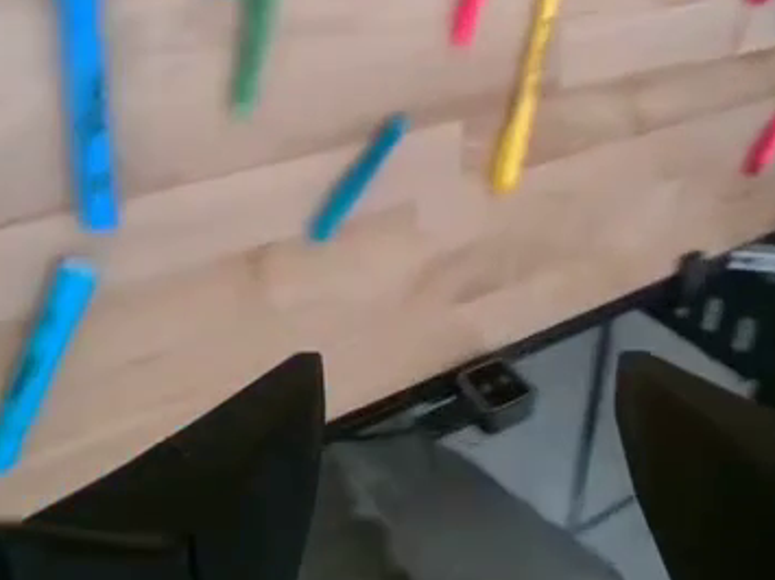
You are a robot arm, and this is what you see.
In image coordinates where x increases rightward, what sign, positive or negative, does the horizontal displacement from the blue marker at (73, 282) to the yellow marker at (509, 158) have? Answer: positive
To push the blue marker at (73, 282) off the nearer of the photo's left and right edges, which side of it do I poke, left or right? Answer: right
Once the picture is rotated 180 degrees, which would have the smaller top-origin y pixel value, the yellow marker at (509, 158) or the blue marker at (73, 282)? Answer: the blue marker
